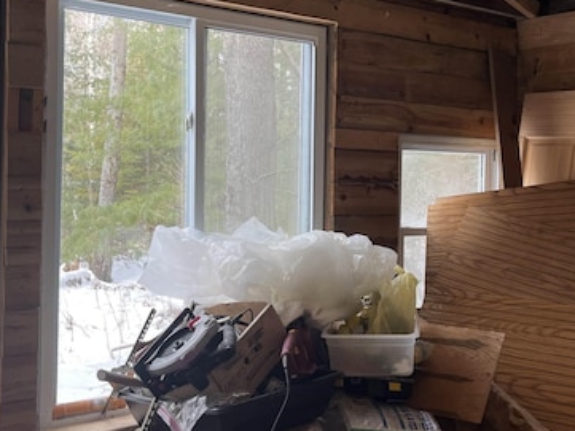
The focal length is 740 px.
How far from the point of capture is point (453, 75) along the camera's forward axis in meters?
3.49

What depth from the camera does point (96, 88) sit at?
8.41ft

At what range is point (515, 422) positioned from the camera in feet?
7.92

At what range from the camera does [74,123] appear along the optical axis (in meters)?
2.52

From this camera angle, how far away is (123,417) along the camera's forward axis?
2645mm

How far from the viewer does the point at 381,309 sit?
236 cm

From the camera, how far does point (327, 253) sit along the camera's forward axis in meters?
2.30

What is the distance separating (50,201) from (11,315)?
1.25 feet

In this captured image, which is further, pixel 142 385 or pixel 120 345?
pixel 120 345

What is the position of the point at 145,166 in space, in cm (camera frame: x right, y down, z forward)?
(-51, -18, 268)

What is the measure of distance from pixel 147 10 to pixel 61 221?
0.81 metres

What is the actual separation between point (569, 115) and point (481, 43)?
551 mm

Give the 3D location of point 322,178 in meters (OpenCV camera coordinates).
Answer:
(0.15, -0.16, 3.12)

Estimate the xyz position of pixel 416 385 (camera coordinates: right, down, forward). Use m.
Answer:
(0.42, 0.55, 2.42)

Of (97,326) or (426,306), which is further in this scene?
(426,306)

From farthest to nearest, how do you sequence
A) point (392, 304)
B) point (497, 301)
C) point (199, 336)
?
point (497, 301), point (392, 304), point (199, 336)

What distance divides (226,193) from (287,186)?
0.31 meters

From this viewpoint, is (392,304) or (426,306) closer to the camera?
(392,304)

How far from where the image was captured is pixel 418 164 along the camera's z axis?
3453mm

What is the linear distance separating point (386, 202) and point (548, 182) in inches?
32.3

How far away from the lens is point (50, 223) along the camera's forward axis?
8.06 ft

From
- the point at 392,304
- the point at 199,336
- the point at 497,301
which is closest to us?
the point at 199,336

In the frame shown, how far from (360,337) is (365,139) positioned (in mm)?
1162
